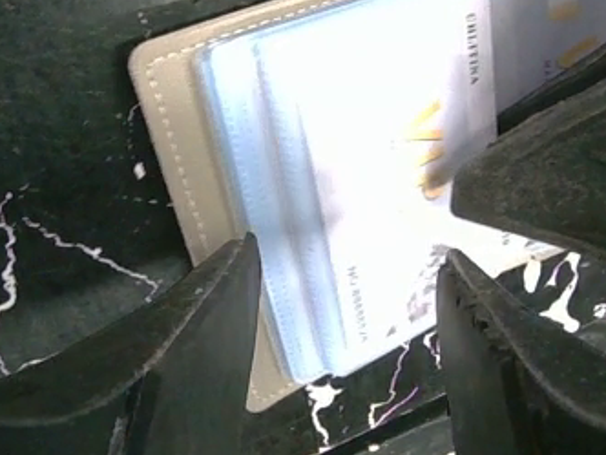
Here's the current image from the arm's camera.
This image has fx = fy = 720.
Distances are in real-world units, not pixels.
<question>What distance is there between the point at column 426, row 194 and the point at column 214, row 95?</question>
<answer>5.9 cm</answer>
<question>Tell which is farther away: the point at column 566, row 152 or the point at column 426, row 194.</question>
<answer>the point at column 426, row 194</answer>
<question>Estimate the camera's range to the point at column 19, row 154.</question>
<answer>15.7 cm</answer>
<question>which one is more distant the point at column 526, row 384 or the point at column 4, row 172</question>
<answer>the point at column 4, row 172</answer>
<question>Please tell me the depth of the point at column 135, row 227 as seen from the camera.</question>
<answer>17.5 cm</answer>
<question>Report the point-to-point distance between the point at column 566, row 152 and the point at column 19, row 154.</question>
<answer>11.9 cm</answer>
<question>Quick one: depth of the point at column 214, row 95?</question>
<answer>15.7 cm</answer>
